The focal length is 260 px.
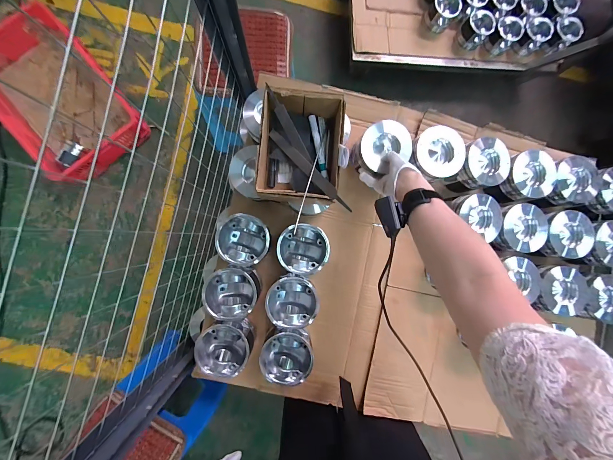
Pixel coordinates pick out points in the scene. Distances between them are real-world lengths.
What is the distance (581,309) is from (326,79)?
1.282m

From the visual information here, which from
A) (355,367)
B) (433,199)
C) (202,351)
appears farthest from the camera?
(355,367)

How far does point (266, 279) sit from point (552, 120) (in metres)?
1.846

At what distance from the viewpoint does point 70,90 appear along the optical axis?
3.751 feet

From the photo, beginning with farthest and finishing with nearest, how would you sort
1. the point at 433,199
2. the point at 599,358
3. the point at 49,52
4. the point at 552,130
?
the point at 552,130, the point at 49,52, the point at 433,199, the point at 599,358

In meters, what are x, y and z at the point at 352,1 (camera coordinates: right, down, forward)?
(0.197, -0.979, 1.133)

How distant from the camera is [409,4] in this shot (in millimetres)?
1166

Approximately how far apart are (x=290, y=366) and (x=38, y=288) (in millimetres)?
1319

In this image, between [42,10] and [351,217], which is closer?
[351,217]

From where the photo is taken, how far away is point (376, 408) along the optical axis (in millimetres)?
648

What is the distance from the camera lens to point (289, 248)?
62.4 centimetres

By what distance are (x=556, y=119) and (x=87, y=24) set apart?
2363 mm

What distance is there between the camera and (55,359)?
1.176 meters

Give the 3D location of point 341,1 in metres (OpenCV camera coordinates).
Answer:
(0.160, -1.043, 1.204)

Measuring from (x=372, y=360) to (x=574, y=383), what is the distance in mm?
512

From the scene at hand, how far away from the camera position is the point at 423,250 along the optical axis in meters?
0.398

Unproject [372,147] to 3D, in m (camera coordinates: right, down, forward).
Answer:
(0.151, -0.188, 0.598)

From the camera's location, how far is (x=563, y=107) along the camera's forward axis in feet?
4.660

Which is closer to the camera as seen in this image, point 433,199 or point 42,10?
point 433,199

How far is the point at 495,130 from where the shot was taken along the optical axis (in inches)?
27.36

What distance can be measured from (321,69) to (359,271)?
1095mm

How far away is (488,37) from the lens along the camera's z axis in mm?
1123
